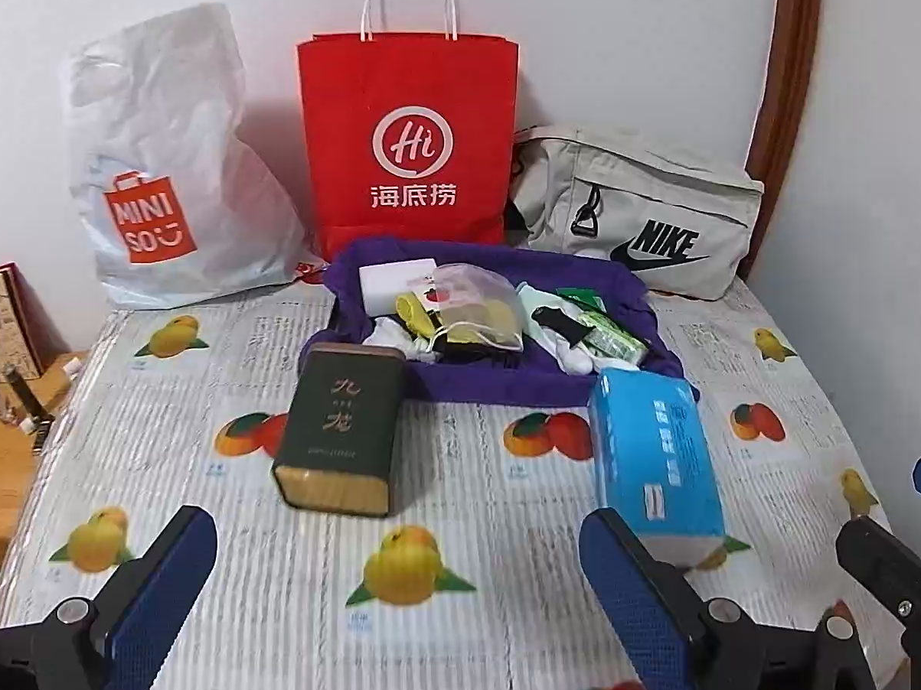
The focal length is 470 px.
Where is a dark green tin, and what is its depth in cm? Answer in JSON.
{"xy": [341, 432], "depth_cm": 31.7}
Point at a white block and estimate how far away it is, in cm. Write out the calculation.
Position in the image: (399, 279)
Opposite edges: (361, 293), (426, 283)
Span in pixels = sqrt((426 - 361)^2 + (293 - 283)^2) = 66 px
Physical span: about 6.5 cm
Distance from the camera = focal length * physical span / span in pixels = 470 * 6.5 / 66 = 46.3 cm
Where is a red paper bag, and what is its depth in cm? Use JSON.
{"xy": [410, 149], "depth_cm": 46.5}
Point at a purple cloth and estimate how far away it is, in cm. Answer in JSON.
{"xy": [483, 379], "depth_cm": 39.5}
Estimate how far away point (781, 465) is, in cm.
35.6
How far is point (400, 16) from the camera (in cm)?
44.3
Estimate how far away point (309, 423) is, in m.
0.322
